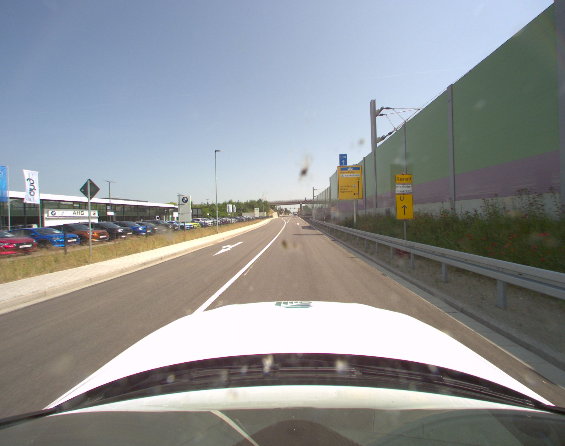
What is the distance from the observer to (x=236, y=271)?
6584mm

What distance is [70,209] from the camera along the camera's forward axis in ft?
142

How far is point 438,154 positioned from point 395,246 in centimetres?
555

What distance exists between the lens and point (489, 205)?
6.12 meters

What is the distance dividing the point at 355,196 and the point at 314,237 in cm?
449

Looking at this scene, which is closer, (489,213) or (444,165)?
(489,213)

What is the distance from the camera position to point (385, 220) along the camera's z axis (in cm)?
1282

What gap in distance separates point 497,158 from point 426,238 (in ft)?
10.5

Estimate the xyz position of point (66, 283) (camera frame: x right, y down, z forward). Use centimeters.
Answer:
(-551, 152, 606)

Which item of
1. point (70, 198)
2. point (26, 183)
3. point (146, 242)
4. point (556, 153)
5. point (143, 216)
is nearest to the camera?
point (556, 153)

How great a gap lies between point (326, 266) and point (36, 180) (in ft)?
119

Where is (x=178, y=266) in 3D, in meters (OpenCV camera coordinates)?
(-3.60, 1.48, 8.09)

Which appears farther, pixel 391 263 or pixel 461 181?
pixel 461 181

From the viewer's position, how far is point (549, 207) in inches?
213

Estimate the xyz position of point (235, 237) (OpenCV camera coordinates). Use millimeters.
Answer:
(-3709, 1147, 18400)

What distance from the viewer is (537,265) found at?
416 cm

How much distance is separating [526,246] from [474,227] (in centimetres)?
171

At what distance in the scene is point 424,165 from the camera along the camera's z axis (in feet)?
35.1

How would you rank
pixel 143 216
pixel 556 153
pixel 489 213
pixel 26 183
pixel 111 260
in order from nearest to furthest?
pixel 556 153 → pixel 489 213 → pixel 111 260 → pixel 26 183 → pixel 143 216

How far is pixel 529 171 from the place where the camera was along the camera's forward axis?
19.2 ft

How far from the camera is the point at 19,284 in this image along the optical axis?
19.6ft

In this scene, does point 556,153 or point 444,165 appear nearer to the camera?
point 556,153

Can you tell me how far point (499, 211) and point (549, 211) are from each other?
103cm
